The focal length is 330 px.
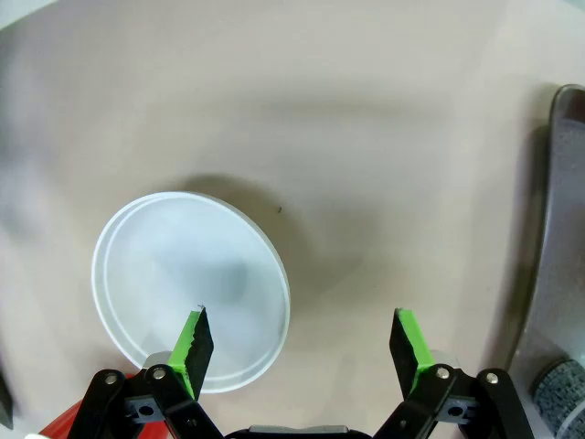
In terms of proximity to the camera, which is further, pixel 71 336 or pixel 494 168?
pixel 71 336

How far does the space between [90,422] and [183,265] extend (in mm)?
144

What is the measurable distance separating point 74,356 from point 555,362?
1.361ft

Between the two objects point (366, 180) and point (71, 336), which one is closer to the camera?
point (366, 180)

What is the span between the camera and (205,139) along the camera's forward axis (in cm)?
19.3

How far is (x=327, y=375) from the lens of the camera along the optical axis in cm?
21.4

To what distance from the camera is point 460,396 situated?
8.3cm

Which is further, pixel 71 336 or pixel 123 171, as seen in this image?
pixel 71 336

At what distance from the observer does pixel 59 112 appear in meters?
0.199

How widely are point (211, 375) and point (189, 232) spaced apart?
3.48 inches

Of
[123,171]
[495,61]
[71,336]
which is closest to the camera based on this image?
[495,61]

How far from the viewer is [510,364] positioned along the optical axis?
0.198 m

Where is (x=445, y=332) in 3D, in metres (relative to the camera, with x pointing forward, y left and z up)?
(0.201, -0.100, -0.071)

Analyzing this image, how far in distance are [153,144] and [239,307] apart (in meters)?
0.120

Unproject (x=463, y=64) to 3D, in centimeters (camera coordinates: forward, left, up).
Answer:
(16.9, -10.3, 10.0)

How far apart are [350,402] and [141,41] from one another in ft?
0.970

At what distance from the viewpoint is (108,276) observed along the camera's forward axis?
0.171m

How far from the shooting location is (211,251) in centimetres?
20.2

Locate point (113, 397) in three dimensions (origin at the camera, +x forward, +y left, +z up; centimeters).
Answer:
(7.8, 5.4, -5.0)

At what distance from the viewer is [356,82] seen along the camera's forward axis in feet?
0.587

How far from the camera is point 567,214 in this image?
175 millimetres

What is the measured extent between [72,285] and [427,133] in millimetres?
282

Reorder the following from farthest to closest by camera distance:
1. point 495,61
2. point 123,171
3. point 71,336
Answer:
point 71,336, point 123,171, point 495,61
